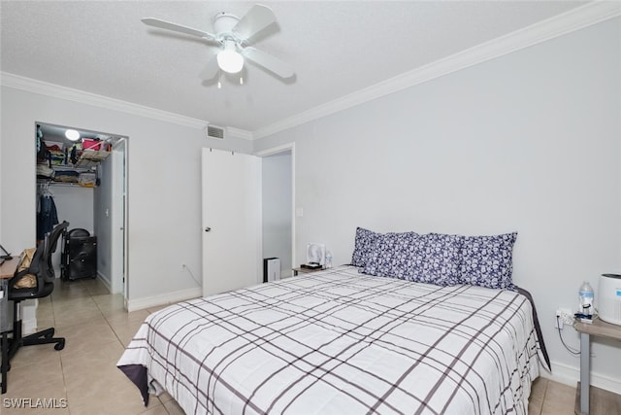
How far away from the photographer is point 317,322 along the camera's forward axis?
1334 mm

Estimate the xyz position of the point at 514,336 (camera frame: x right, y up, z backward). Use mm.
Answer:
(1035, -654, -1380)

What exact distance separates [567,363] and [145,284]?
4.17 m

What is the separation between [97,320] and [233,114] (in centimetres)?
293

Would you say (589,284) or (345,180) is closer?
(589,284)

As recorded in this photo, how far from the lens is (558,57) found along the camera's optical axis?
188 centimetres

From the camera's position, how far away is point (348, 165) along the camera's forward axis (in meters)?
3.14

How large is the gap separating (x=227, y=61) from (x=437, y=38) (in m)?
1.56

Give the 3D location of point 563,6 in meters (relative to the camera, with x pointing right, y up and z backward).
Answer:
(1.61, 1.28, -1.74)

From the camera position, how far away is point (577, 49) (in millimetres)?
1812

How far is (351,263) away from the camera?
9.39ft

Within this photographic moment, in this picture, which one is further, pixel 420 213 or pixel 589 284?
pixel 420 213

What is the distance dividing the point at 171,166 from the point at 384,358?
11.9 feet

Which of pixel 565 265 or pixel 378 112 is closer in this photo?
pixel 565 265

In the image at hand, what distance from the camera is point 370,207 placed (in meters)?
2.92

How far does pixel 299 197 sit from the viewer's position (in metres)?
3.73

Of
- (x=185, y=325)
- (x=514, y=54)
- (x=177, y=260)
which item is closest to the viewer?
(x=185, y=325)

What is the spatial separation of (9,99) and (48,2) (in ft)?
5.22

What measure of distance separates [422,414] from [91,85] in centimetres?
372

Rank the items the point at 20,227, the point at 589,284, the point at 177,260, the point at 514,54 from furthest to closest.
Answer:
the point at 177,260
the point at 20,227
the point at 514,54
the point at 589,284

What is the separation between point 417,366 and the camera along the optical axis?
935 millimetres

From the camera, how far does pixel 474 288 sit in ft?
6.35

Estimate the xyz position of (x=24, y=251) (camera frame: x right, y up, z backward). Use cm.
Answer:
(-270, -41, -257)
